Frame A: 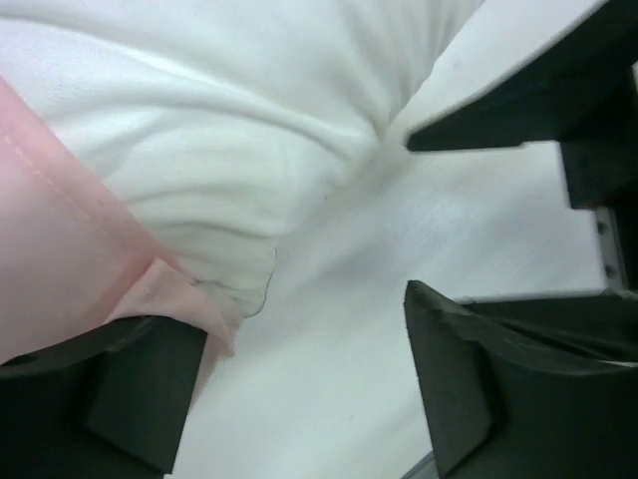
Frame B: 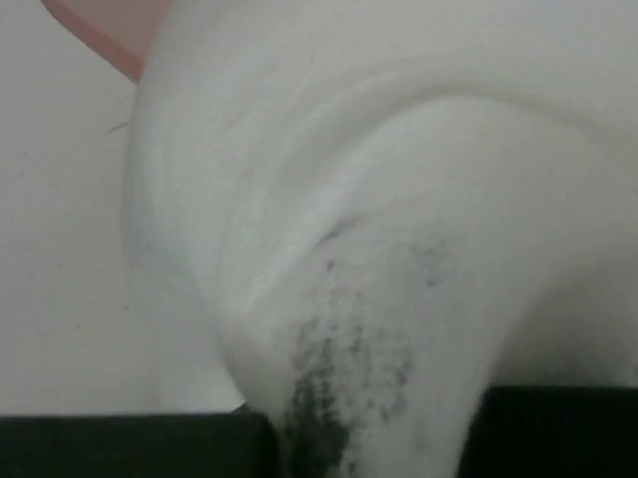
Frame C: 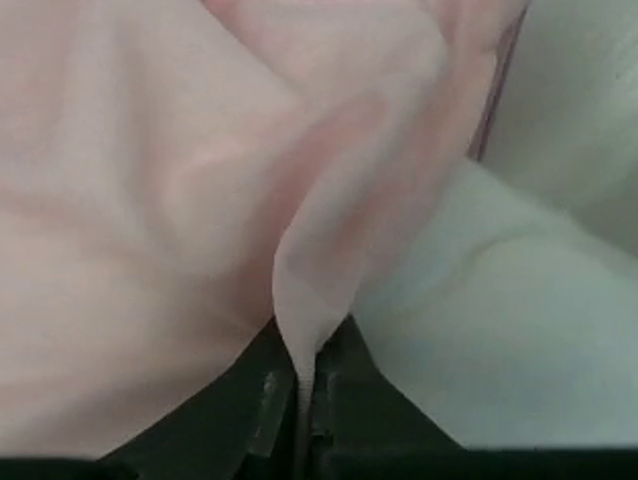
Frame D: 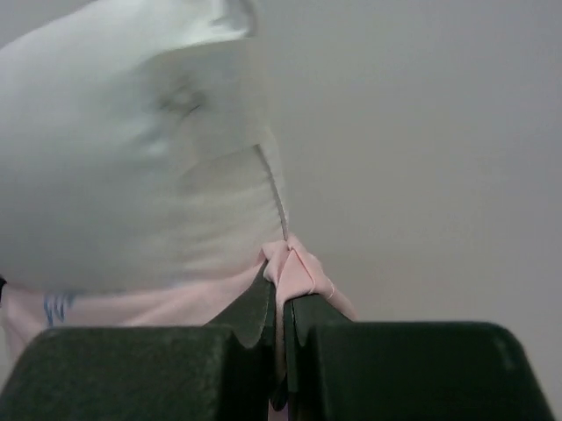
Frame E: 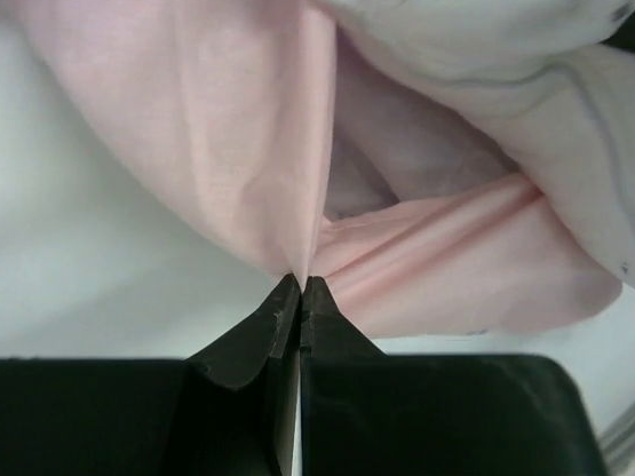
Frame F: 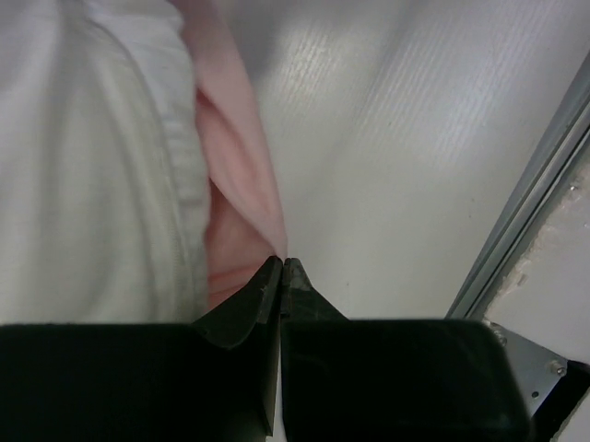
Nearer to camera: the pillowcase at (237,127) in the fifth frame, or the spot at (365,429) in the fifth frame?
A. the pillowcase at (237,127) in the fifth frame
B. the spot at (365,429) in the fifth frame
B. the spot at (365,429) in the fifth frame
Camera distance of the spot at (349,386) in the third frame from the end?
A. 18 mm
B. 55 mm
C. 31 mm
C. 31 mm
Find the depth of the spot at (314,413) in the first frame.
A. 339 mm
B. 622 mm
A. 339 mm
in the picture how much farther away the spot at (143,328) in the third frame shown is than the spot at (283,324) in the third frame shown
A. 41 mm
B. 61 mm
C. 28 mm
A. 41 mm
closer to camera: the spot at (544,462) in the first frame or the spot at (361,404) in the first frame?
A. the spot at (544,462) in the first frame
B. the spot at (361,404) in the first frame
A. the spot at (544,462) in the first frame
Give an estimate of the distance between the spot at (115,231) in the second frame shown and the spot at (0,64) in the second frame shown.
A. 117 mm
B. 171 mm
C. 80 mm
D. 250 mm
B. 171 mm
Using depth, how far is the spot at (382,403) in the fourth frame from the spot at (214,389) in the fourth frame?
15 mm
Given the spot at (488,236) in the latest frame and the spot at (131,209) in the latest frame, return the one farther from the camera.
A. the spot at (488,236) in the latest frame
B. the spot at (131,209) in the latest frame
A. the spot at (488,236) in the latest frame
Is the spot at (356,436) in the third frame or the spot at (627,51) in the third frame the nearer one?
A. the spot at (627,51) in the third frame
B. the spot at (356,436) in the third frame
B. the spot at (356,436) in the third frame
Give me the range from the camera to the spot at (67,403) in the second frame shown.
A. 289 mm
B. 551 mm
B. 551 mm
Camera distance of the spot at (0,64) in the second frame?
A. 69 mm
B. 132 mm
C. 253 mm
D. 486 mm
D. 486 mm
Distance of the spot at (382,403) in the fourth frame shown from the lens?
30 mm
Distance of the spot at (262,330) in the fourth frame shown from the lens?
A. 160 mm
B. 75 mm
B. 75 mm
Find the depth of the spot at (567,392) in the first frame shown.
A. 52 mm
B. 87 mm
A. 52 mm
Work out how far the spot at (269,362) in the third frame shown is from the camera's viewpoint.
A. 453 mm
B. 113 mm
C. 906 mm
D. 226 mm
B. 113 mm
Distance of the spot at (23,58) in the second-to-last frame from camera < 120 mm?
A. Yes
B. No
B. No
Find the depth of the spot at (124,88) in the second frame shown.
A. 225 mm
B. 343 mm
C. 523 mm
C. 523 mm
